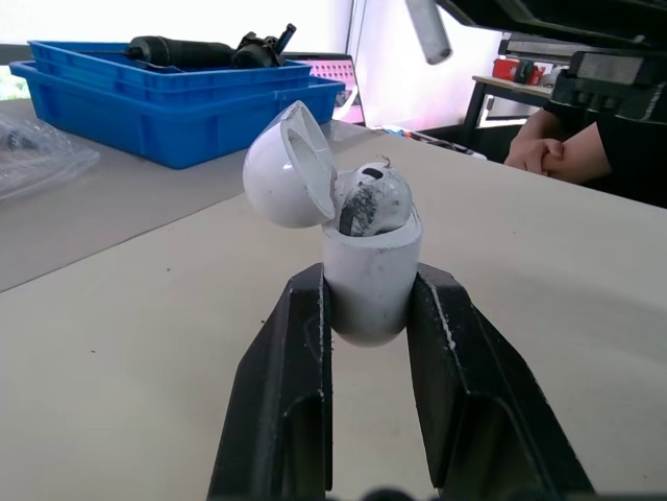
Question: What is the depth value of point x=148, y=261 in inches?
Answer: ~9.9 in

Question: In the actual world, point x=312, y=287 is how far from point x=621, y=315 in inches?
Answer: ~10.8 in

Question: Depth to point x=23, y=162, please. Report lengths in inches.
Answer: ~11.8 in

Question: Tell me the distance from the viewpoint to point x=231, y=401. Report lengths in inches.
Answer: ~2.4 in

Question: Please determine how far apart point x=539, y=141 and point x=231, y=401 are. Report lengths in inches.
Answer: ~34.8 in

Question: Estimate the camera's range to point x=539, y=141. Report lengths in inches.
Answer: ~31.6 in

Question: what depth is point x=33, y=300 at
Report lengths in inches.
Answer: ~8.2 in

